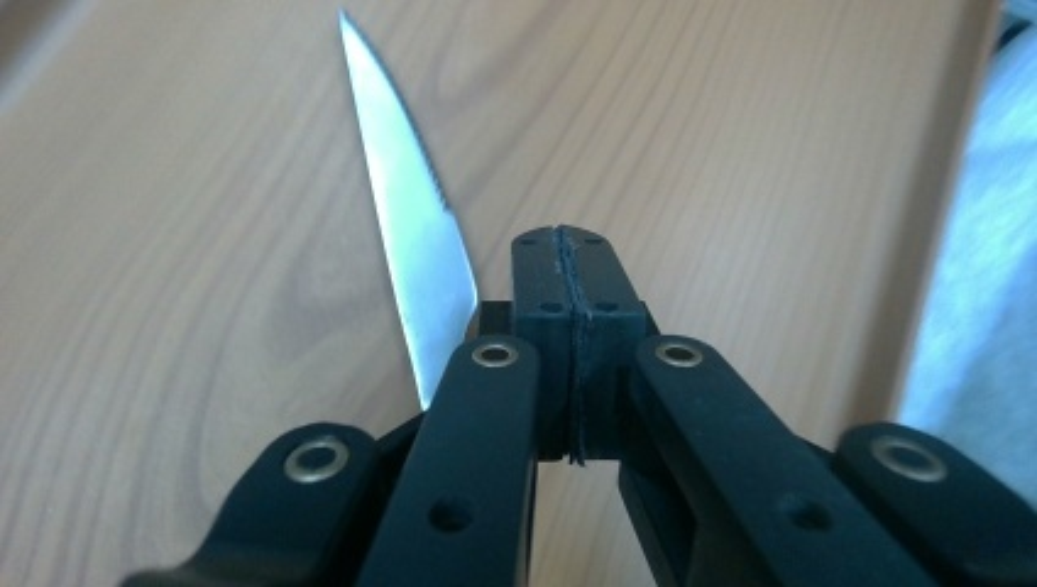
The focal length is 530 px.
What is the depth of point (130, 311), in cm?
14.1
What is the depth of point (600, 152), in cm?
15.8
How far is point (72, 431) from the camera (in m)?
0.133
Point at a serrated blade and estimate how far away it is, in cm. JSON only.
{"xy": [426, 255], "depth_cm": 14.8}
